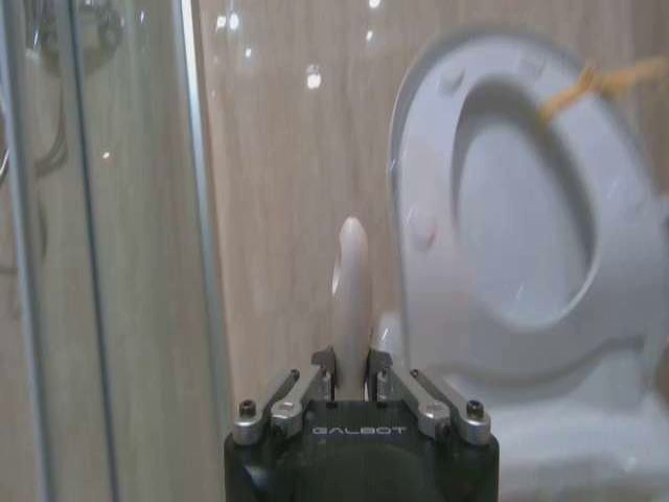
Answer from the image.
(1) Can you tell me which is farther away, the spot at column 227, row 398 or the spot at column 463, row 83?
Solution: spot at column 227, row 398
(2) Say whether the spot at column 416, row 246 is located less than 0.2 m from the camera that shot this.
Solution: no
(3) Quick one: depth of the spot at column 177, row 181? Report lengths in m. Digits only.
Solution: 0.772
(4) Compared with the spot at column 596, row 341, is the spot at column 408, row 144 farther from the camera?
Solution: yes
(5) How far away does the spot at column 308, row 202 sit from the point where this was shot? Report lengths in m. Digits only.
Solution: 0.876
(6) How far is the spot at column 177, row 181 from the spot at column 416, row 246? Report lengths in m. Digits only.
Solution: 0.558
